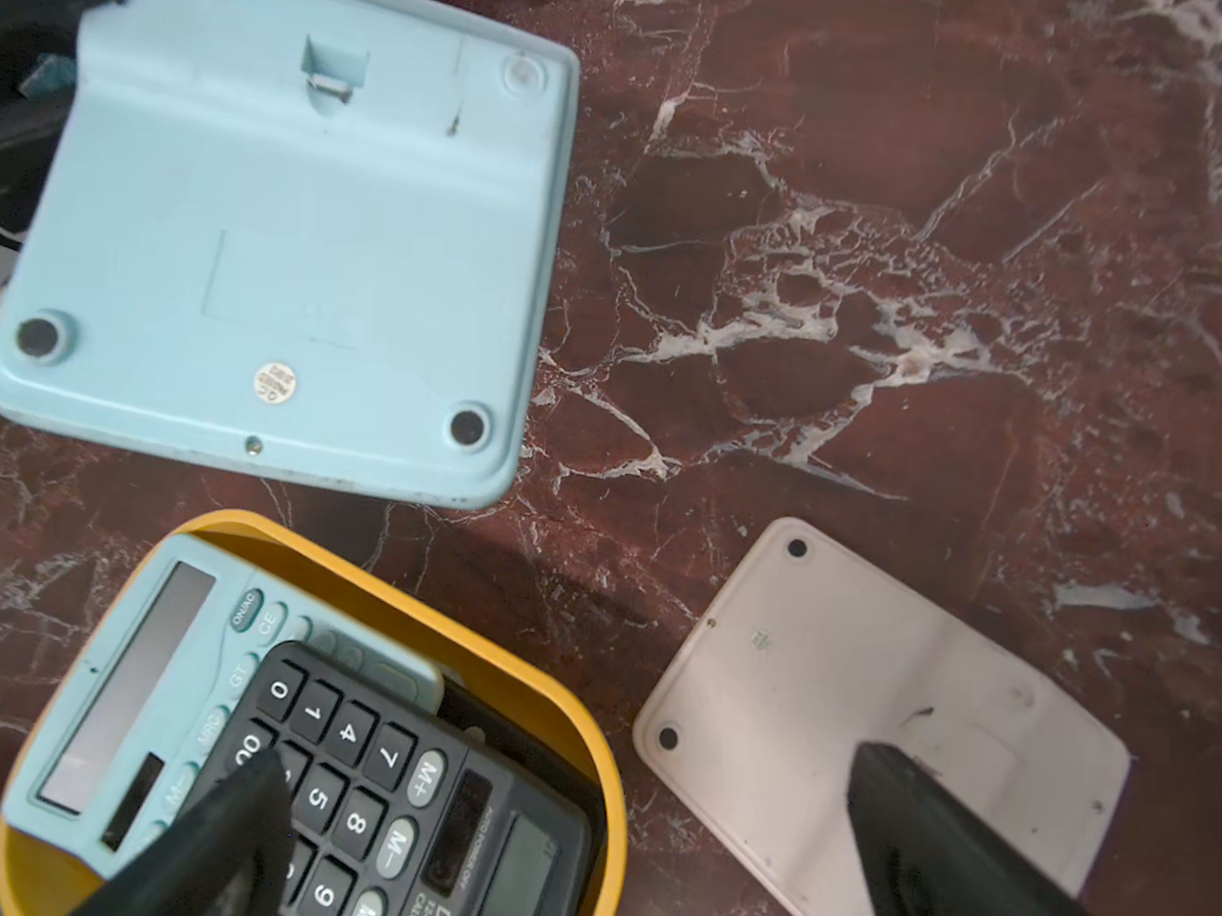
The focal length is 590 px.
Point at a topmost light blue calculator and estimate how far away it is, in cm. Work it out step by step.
Position in the image: (275, 307)
Endpoints: (52, 168), (549, 279)
Size in the image = √((549 - 52)² + (279 - 168)²) = 509 px
Physical size ≈ 11.3 cm
Depth = focal length × physical size / size in the image = 590 × 11.3 / 509 = 13.1 cm
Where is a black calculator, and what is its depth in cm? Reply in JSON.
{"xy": [444, 854], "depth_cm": 20.0}
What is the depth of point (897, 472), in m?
0.274
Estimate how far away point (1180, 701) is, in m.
0.221
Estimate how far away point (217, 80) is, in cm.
13.5
